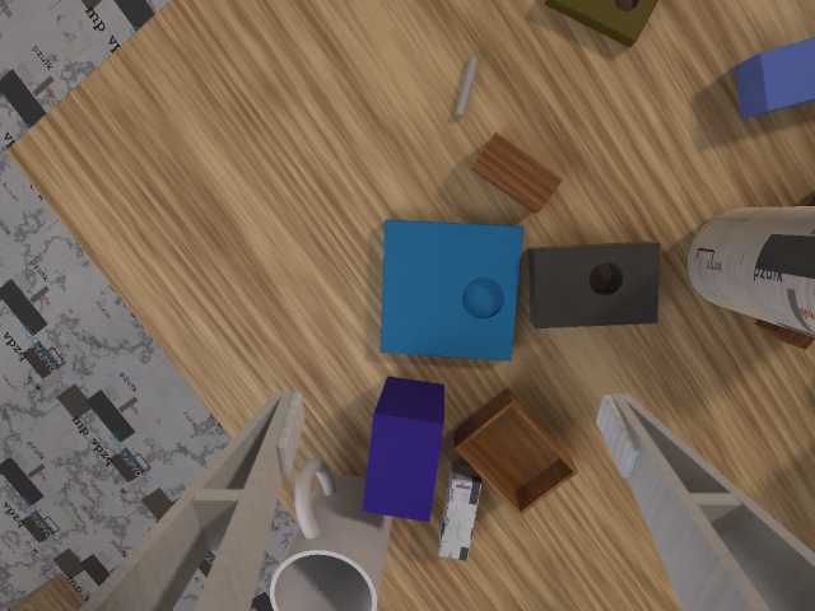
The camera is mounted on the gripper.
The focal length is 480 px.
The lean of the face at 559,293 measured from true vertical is 90°.
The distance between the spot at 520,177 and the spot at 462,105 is 62 millimetres.
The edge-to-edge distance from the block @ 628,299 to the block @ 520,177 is 23 millimetres.
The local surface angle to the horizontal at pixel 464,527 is 0°.
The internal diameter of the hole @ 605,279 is 21 millimetres.
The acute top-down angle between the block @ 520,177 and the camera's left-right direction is 34°.
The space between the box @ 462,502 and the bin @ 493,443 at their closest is 4 millimetres.
